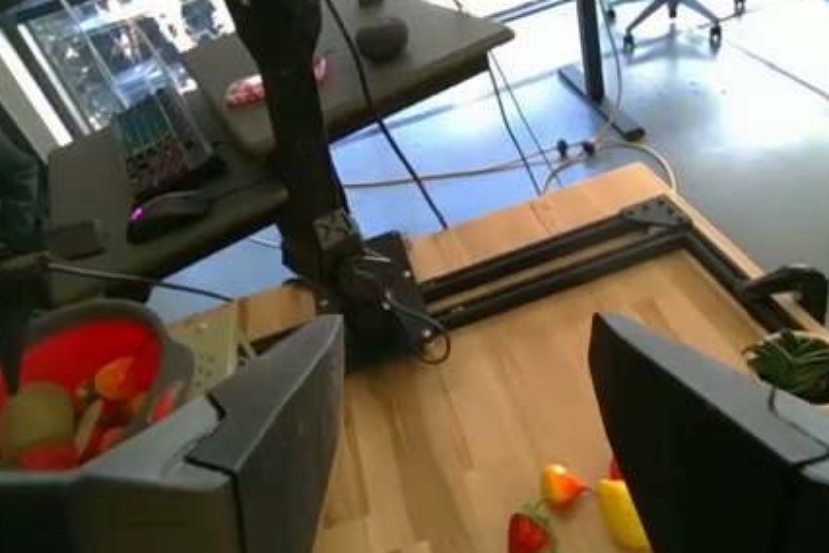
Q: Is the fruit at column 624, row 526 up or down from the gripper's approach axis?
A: down
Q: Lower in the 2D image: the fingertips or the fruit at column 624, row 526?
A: the fruit at column 624, row 526
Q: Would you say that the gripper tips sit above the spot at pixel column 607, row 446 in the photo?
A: yes
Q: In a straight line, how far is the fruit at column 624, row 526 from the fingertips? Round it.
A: 17 inches
